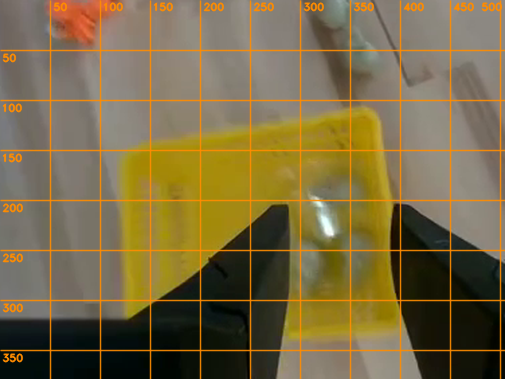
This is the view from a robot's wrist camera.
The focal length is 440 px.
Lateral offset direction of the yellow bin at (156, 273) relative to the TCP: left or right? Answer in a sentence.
Relative to the end effector, the yellow bin at (156, 273) falls on the left.

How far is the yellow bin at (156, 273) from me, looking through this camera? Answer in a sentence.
The estimated depth of the yellow bin at (156, 273) from the camera is 26 cm.

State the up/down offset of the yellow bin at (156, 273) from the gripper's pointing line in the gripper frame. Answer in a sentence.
Looking through the wrist camera, the vertical separation between the gripper's forward line and the yellow bin at (156, 273) is 10 cm down.

